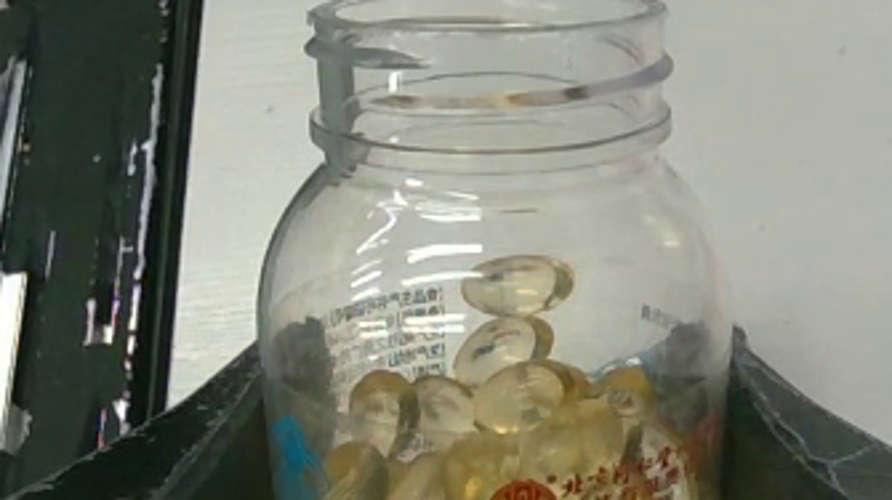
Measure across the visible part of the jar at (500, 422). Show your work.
Real size ≈ 4.6 cm
Endpoints: (270, 422), (720, 422)
Size in the image = 720 - 270 = 450 px
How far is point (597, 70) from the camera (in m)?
0.087
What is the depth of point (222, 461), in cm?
9.5
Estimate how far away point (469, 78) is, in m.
0.086
